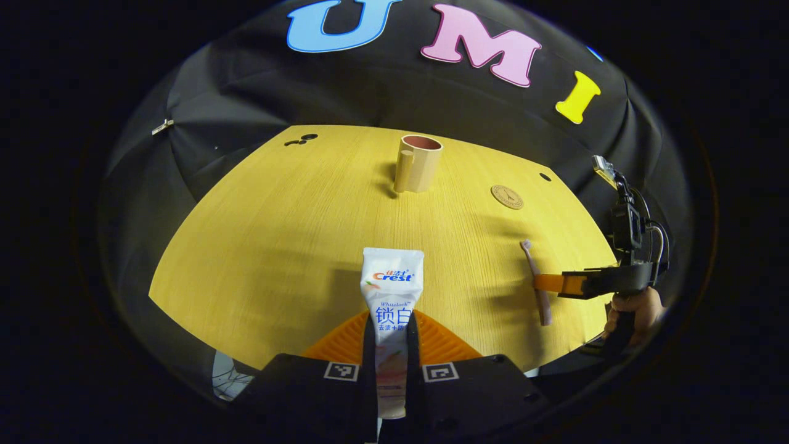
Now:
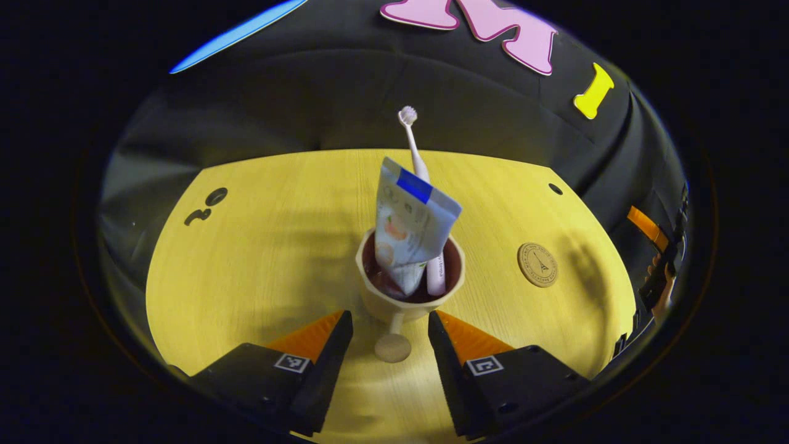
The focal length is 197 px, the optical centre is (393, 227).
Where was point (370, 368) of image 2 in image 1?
[386, 202]
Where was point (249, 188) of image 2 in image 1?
[334, 137]
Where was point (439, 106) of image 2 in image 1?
[453, 109]
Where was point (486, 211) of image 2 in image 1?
[473, 167]
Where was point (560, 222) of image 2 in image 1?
[535, 189]
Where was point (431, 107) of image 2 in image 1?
[448, 109]
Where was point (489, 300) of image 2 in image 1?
[462, 196]
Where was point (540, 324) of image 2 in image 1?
[500, 221]
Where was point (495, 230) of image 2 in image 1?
[476, 175]
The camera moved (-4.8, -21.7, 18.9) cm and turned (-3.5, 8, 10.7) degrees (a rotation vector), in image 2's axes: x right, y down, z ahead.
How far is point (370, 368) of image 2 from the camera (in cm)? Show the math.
Match in image 1: (386, 202)
Lens distortion: too large to triangulate
Depth ≈ 14.4 cm
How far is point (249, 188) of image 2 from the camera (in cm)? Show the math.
Match in image 1: (334, 137)
Lens distortion: too large to triangulate
Depth ≈ 28.2 cm
